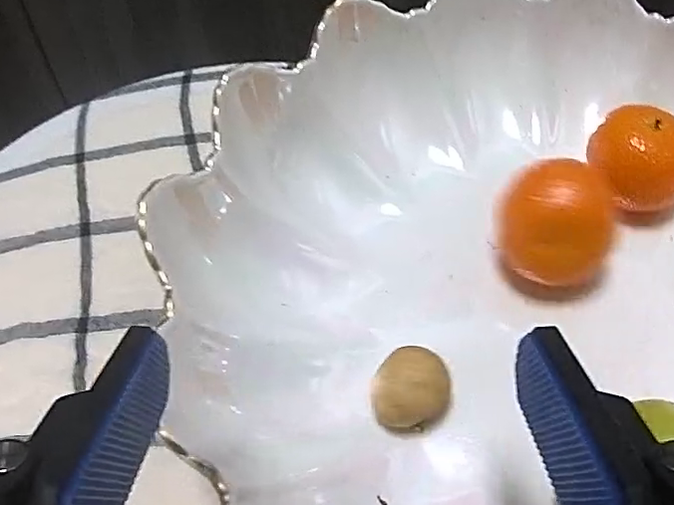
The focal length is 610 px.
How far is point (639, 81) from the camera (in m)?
0.264
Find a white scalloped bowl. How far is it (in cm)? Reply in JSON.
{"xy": [350, 139], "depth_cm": 25.8}
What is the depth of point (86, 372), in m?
0.224
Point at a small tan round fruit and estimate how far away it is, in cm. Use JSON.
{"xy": [412, 390], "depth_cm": 18.1}
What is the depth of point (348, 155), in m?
0.257
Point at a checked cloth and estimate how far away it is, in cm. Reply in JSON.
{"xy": [1, 279], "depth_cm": 26.0}
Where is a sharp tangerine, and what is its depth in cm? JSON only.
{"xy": [641, 156], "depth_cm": 22.3}
